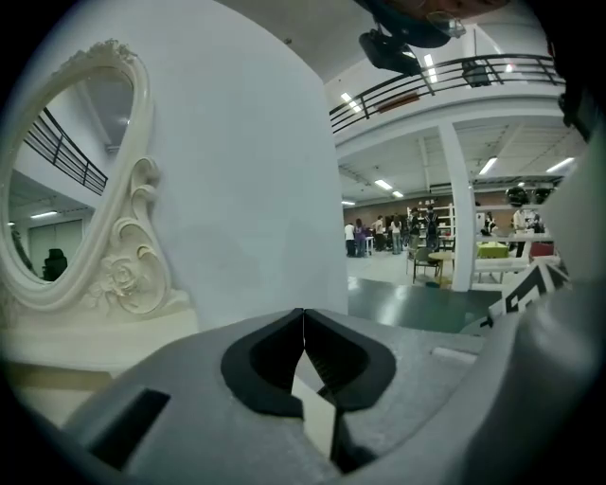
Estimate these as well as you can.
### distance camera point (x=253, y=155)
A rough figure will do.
377 millimeters

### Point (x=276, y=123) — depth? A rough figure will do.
425 millimeters

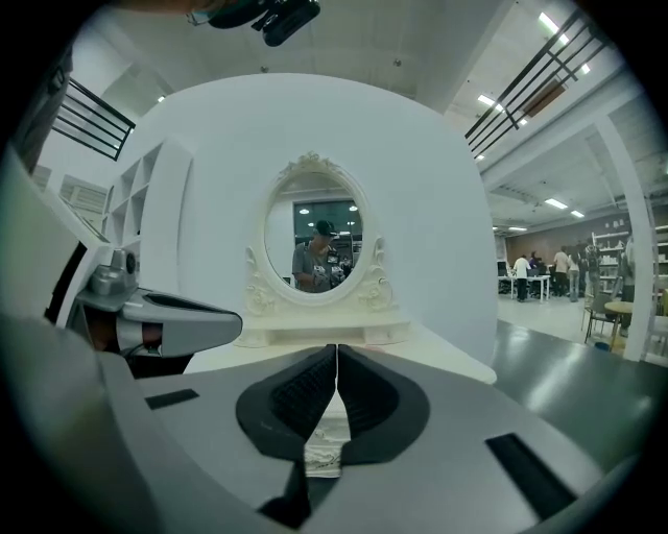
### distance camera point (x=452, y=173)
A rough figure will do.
766 millimeters

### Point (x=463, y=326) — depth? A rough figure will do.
724 millimeters

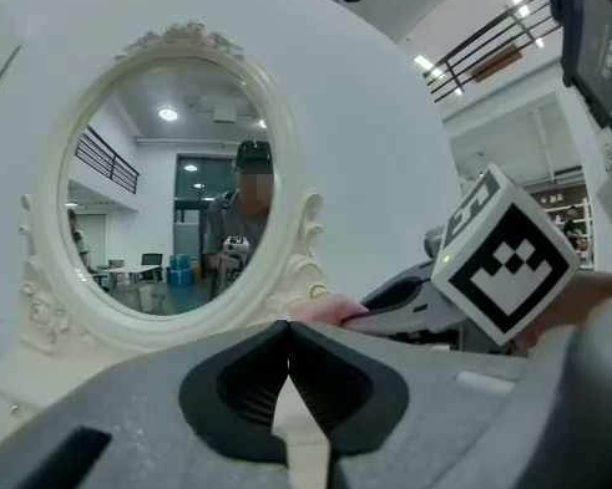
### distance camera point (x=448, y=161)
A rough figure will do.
662 millimeters

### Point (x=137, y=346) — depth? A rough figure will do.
220 millimeters

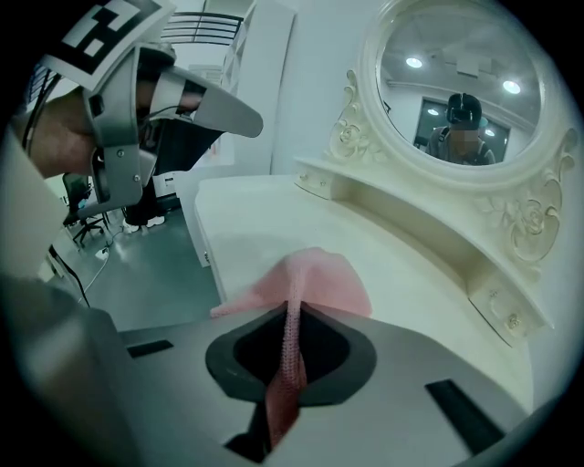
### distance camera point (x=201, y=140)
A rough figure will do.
108 millimeters

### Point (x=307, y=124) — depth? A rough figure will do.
536 millimeters

